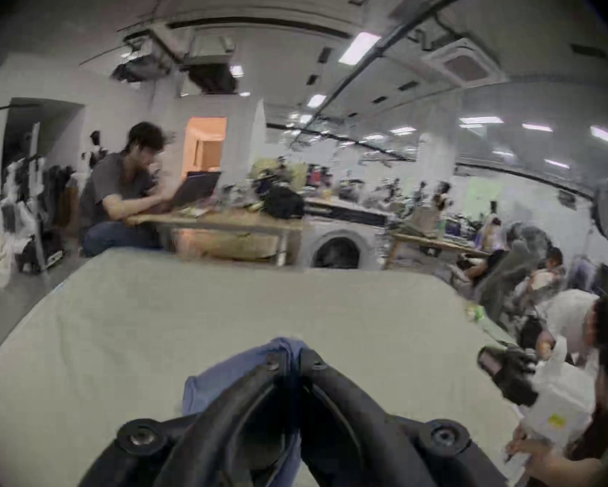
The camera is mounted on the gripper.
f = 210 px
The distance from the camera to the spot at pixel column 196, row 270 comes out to 2.6ft.
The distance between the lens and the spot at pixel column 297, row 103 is 21.0ft.
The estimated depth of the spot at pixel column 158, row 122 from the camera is 12.9ft.
